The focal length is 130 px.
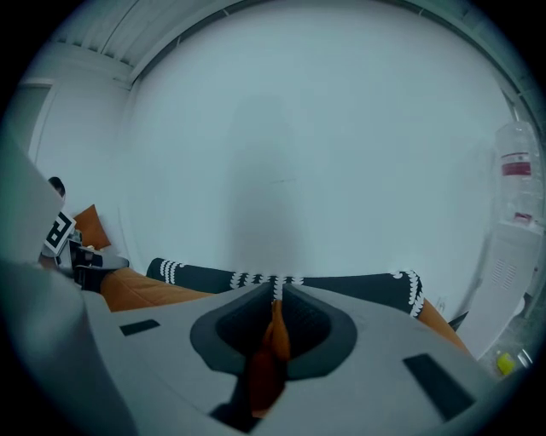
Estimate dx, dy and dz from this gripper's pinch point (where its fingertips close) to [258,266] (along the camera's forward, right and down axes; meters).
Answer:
(0.416, -0.068, 0.155)

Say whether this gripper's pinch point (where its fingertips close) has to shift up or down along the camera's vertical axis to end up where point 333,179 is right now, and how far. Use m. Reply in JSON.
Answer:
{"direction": "up", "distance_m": 0.182}

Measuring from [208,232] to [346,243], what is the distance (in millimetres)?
584

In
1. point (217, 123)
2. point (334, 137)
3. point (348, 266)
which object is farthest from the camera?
point (217, 123)

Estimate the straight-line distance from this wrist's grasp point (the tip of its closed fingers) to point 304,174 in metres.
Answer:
0.391

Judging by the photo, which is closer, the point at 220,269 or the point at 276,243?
the point at 276,243

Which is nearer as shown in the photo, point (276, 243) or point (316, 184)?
point (316, 184)

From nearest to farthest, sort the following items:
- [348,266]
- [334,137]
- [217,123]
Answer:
[334,137] → [348,266] → [217,123]

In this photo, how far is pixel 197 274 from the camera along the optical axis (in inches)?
23.00

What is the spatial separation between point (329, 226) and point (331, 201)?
8.6 centimetres

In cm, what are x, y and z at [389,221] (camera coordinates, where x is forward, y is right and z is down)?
(37.3, 40.3, 1.5)

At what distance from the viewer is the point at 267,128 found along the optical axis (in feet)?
1.416

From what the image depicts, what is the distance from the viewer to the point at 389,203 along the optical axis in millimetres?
365

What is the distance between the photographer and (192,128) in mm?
514

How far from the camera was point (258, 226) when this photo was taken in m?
0.496

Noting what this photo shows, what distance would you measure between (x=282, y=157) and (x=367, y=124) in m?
0.335

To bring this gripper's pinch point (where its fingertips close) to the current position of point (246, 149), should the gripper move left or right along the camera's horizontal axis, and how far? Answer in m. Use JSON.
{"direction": "left", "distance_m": 0.109}

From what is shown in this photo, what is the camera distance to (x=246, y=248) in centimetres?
52.3

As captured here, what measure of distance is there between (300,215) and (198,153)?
1.797 feet

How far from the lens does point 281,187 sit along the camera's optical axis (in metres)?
0.452

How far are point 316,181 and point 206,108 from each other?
25.46 inches

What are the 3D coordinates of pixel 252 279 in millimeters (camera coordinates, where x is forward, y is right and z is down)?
(509, -100, 262)

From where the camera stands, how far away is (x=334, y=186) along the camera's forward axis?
0.408 m

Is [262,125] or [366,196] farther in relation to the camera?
[262,125]

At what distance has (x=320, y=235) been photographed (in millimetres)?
442

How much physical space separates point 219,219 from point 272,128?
1.404ft

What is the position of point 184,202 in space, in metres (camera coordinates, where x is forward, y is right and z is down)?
(0.581, -0.467, -0.079)
